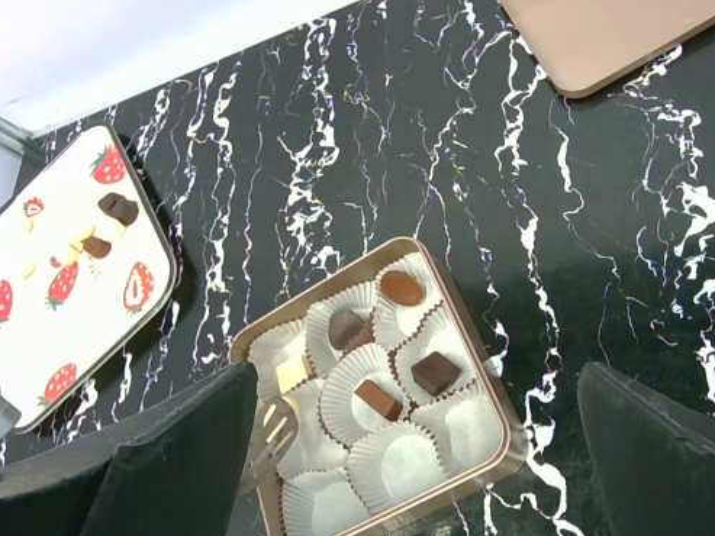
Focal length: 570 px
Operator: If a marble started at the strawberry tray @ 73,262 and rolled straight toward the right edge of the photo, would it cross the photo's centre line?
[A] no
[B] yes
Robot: B
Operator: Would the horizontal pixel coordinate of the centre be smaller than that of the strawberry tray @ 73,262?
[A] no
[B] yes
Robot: A
